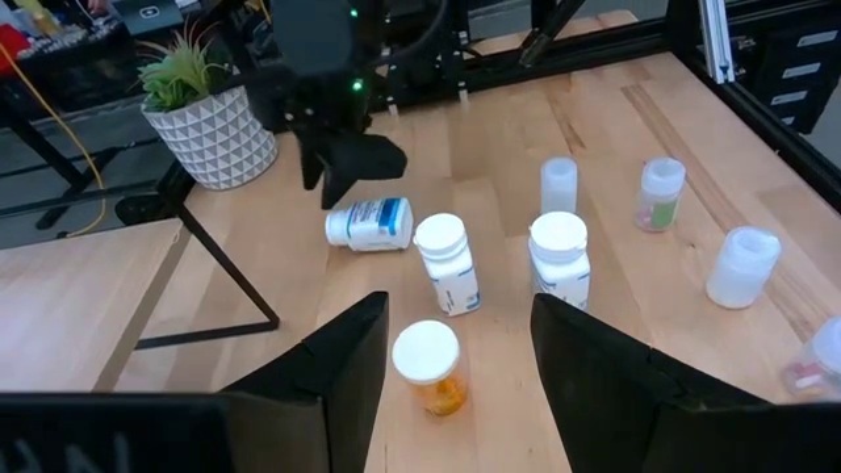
<question>the orange bottle @ 430,365 less than 10cm from the end effector fingertips</question>
<answer>No.</answer>
